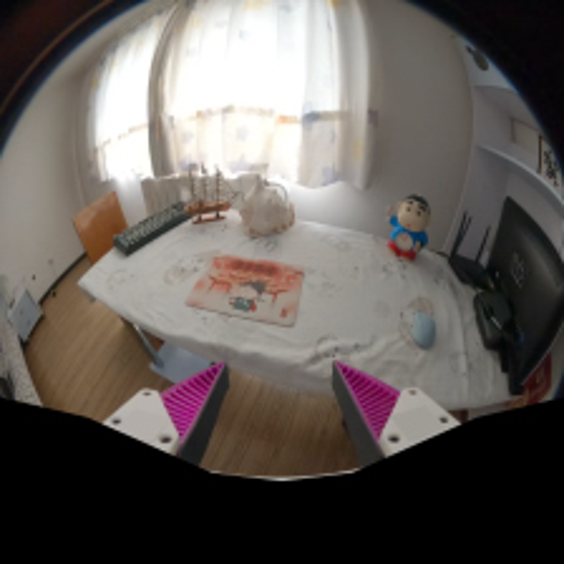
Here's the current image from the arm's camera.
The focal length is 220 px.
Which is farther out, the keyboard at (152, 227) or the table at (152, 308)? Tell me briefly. The more distant is the keyboard.
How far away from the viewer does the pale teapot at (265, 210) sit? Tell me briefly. Roughly 67.1 cm from the viewpoint.
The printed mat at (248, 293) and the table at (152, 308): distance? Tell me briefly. I get 24.3 cm.
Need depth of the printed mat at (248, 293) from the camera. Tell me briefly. Roughly 52.4 cm from the viewpoint.
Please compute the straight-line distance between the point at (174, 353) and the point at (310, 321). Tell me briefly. Roughly 89.4 cm.
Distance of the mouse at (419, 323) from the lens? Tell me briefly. Looks like 44.5 cm.
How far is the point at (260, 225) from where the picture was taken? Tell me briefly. Depth: 69.7 cm.
